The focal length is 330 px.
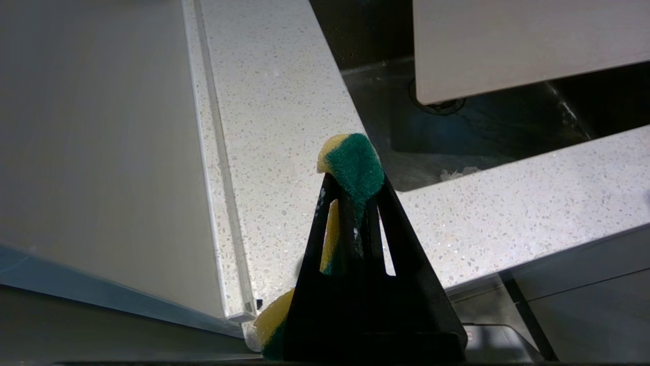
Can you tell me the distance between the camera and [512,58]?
383 mm

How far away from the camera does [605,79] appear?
0.610 meters

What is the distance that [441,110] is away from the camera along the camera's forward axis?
2.254 feet

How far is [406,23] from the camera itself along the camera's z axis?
2.167ft

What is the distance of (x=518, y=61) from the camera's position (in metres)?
0.383

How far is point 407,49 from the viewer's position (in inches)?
28.28
